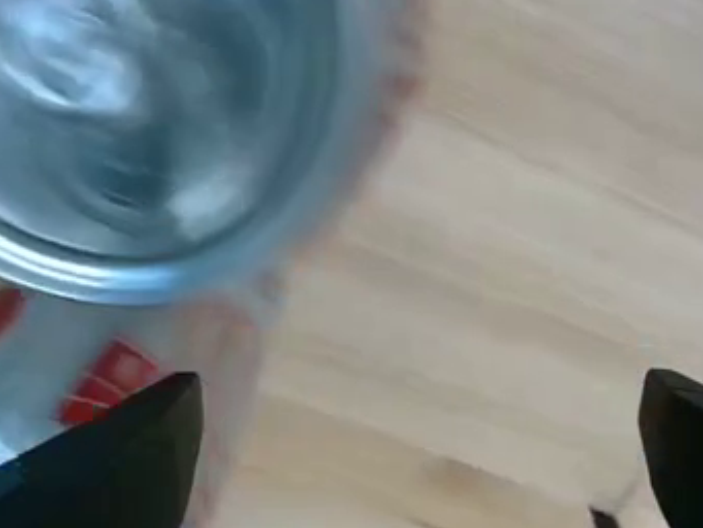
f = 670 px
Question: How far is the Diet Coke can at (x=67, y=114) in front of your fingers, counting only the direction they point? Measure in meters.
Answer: Still 0.089 m.

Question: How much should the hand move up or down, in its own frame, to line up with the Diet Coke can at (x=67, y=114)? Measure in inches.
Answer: Move 1.6 in up.

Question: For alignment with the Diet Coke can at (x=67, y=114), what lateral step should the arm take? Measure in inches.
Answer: Should be 3.6 in left.

